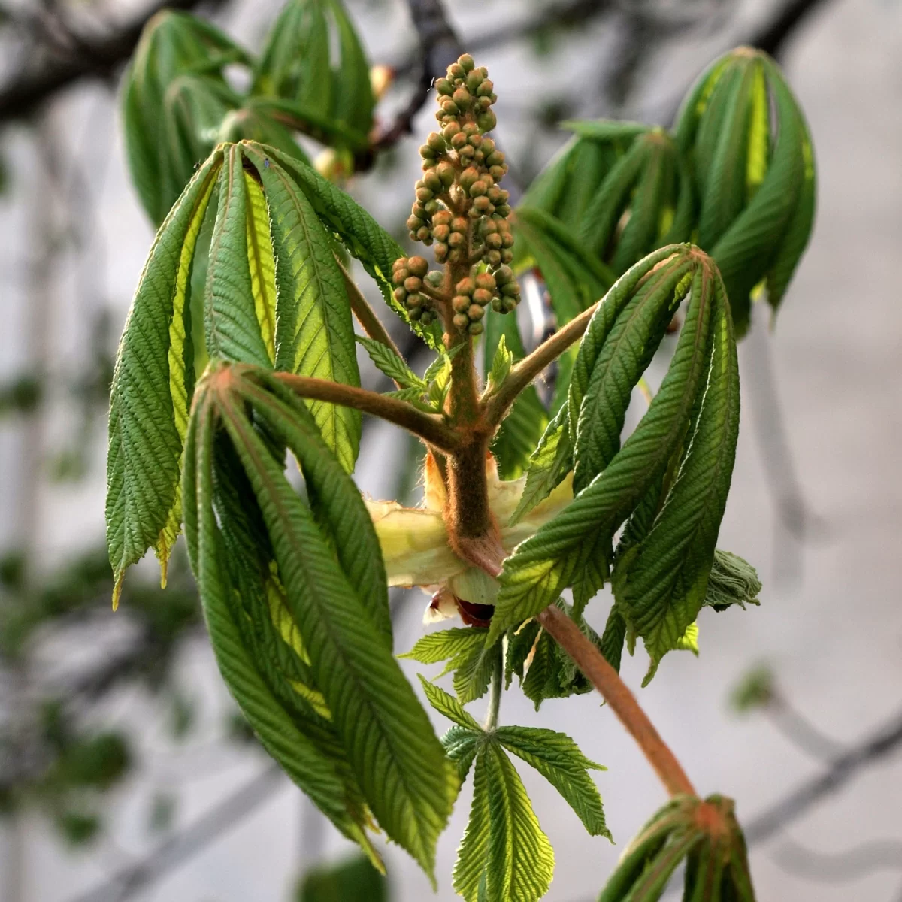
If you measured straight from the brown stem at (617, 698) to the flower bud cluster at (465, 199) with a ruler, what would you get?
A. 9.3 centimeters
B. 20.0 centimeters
A
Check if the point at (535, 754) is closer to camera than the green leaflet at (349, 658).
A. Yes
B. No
B
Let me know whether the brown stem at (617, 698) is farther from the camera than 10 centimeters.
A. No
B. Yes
B
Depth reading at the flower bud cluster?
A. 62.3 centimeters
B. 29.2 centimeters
B
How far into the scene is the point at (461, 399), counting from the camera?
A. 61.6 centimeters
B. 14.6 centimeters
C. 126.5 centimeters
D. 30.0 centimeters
D
